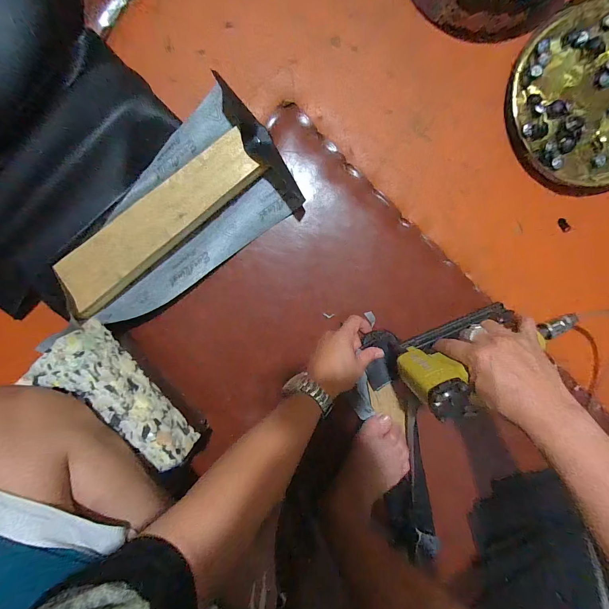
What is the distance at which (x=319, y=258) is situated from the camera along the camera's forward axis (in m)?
0.488

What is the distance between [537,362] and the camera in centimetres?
33.0

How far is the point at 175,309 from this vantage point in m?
0.491

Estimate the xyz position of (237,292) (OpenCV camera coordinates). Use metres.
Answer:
(-0.109, -0.019, 0.496)

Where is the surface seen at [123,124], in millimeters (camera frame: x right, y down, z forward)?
(-241, -240, 404)

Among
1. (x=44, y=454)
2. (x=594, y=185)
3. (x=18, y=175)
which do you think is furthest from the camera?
(x=594, y=185)

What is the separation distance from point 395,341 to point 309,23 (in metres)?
0.483

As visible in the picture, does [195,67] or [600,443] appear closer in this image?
[600,443]

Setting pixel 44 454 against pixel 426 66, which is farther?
pixel 426 66

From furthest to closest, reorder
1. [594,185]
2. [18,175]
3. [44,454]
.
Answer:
[594,185], [18,175], [44,454]

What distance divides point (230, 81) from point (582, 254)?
0.615 metres

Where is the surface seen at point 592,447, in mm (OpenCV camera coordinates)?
(271, 135, 285)

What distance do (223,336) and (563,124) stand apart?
0.617 meters

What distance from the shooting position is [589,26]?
1.428 feet

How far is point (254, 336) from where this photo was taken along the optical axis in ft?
1.675

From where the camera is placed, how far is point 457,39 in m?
0.437

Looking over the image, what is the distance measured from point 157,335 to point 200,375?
0.097m

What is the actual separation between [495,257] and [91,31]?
27.08 inches

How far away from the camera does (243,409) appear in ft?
1.695

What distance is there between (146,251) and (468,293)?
0.508 m

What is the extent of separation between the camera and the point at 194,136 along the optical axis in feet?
1.428

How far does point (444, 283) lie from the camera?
0.503 m

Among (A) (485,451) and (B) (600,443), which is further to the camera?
(A) (485,451)
